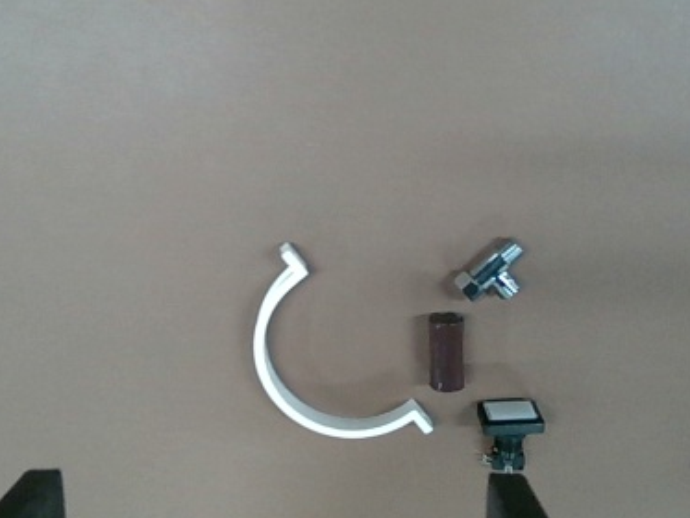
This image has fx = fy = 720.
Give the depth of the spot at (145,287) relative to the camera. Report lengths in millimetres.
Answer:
593 mm.
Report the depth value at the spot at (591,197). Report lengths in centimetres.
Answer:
58.6 cm.
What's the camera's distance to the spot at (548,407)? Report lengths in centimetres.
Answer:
63.0 cm.
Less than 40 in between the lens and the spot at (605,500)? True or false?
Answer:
True.
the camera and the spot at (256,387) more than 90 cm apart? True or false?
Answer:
False.
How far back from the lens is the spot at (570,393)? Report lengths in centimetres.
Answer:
62.8 cm.
